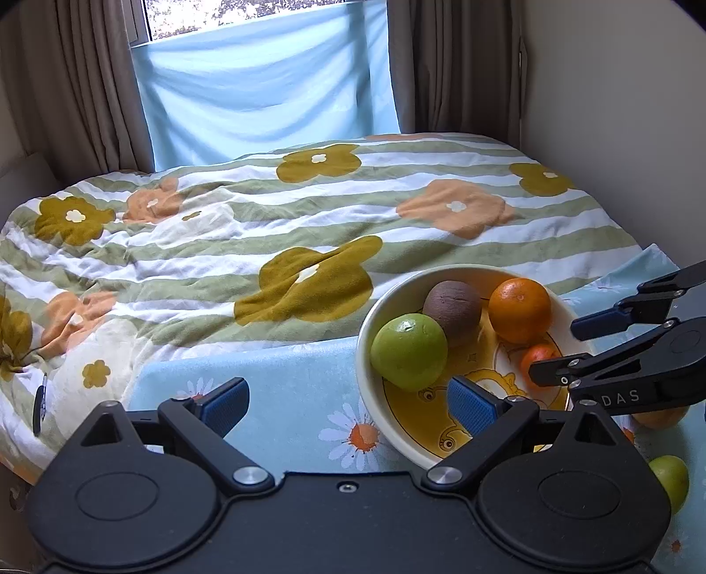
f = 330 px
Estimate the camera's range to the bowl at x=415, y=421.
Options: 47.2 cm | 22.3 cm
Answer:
22.3 cm
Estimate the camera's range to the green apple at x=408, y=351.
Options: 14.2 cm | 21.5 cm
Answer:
21.5 cm
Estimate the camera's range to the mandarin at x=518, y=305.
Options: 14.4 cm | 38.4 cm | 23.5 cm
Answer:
23.5 cm
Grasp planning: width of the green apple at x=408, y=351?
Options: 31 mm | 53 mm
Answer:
53 mm
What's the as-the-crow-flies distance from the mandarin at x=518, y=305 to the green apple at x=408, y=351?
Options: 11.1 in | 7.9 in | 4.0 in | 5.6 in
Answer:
4.0 in
